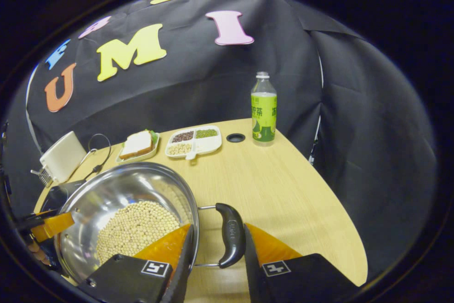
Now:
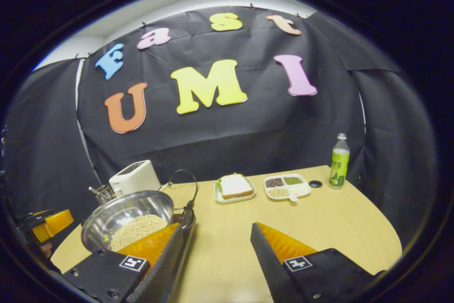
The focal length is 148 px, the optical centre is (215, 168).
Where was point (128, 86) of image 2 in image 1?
[62, 70]
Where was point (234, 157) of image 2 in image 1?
[152, 114]
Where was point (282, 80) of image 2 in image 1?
[210, 33]
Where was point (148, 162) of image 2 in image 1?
[71, 133]
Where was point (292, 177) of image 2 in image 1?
[208, 130]
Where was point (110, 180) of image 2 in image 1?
[41, 158]
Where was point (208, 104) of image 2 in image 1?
[125, 66]
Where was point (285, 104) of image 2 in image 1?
[210, 54]
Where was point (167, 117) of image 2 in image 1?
[91, 87]
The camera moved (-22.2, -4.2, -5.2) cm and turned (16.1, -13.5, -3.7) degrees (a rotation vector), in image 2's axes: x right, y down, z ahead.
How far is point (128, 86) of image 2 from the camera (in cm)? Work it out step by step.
In image 1: (62, 70)
Lens distortion: too large to triangulate
Estimated depth ≈ 61.6 cm
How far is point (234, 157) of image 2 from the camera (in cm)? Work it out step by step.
In image 1: (152, 114)
Lens distortion: too large to triangulate
Estimated depth ≈ 78.8 cm
